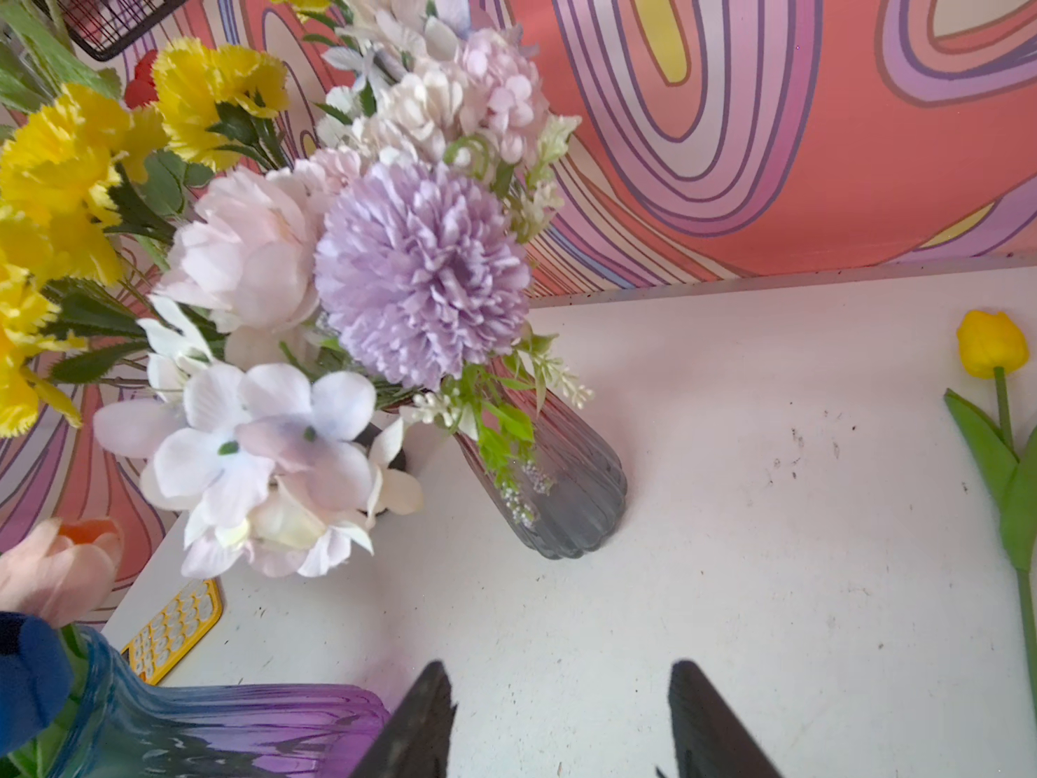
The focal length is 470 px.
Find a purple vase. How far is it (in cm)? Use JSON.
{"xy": [223, 760], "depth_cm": 27.3}
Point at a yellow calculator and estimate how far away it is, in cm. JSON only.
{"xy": [190, 617], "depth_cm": 55.1}
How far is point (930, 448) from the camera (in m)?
0.32
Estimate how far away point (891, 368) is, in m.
0.36
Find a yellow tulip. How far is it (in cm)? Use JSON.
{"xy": [993, 345], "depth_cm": 32.2}
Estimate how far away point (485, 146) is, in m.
0.14
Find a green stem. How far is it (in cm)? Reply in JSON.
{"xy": [1002, 386], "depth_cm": 31.8}
